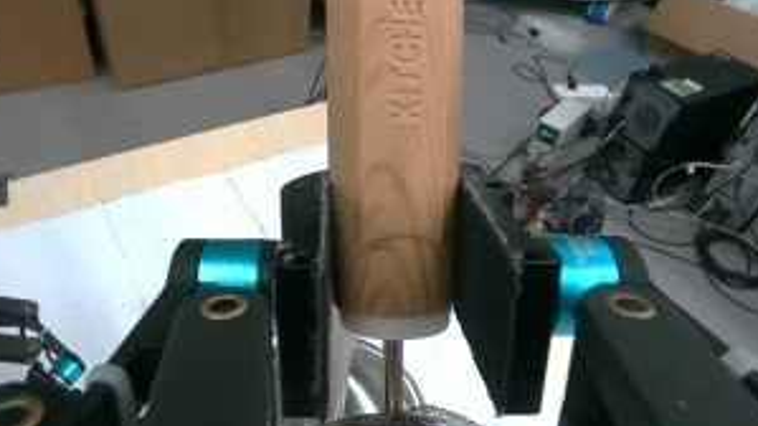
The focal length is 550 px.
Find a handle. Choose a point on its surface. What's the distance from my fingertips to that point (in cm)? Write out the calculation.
Where the fingertips would meet: pixel (377, 229), depth ≈ 11.2 cm
Handle: pixel (396, 6), depth ≈ 9.0 cm
Ahead = object depth − fingertip depth = 9.0 − 11.2 = -2.2 cm
Right of the fingertips ≈ 0.1 cm
Down from the fingertips ≈ -3.8 cm
Distance = √(ahead² + right² + down²) = √((-2.2)² + 0.1² + (-3.8)²) = 4.4 cm
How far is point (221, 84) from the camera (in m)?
2.01
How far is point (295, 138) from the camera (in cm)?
68.4
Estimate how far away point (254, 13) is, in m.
2.01
